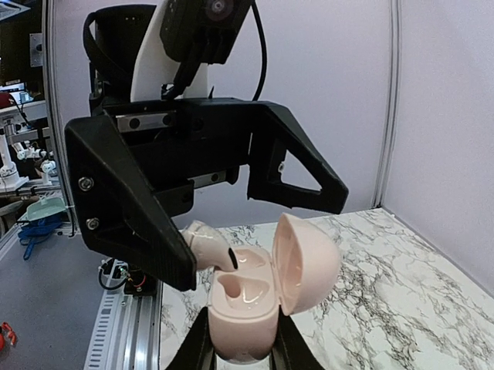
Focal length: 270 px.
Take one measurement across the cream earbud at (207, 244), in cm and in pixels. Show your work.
Real span ≈ 1.8 cm
Edge pixels: (198, 221), (218, 268)
Span in pixels = √((218 − 198)² + (268 − 221)²) = 51 px
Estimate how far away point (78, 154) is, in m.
0.091
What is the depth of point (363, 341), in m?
0.365
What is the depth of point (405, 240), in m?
0.641
